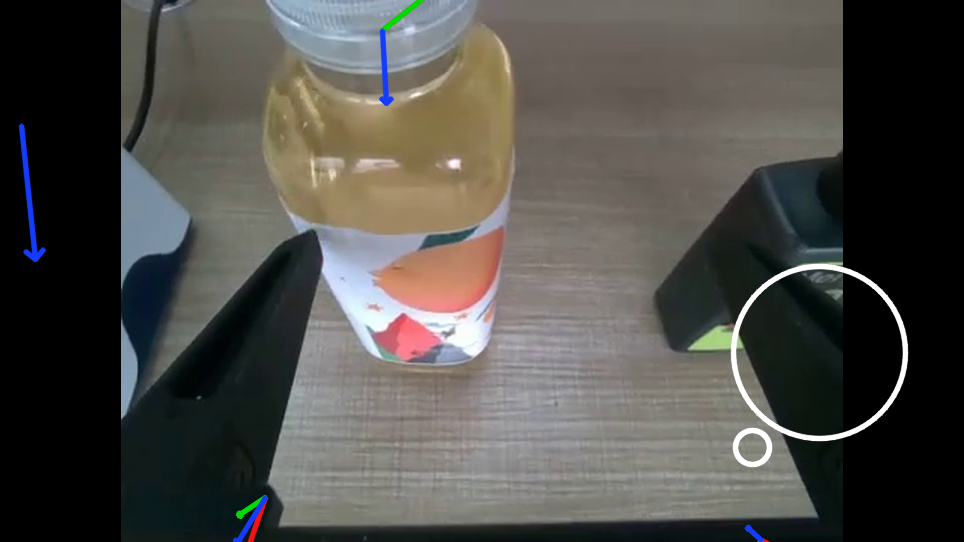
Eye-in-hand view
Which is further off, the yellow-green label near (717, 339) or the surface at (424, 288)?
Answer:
I'd go with the yellow-green label near (717, 339).
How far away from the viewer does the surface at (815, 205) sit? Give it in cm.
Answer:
It's 15.6 centimeters away.
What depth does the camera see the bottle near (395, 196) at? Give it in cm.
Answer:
About 11.8 centimeters.
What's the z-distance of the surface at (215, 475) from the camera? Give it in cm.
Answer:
It's 6.8 centimeters away.
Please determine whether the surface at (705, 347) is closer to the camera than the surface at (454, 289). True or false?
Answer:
false
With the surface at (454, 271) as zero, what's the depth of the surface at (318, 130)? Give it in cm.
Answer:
About -3.5 centimeters.
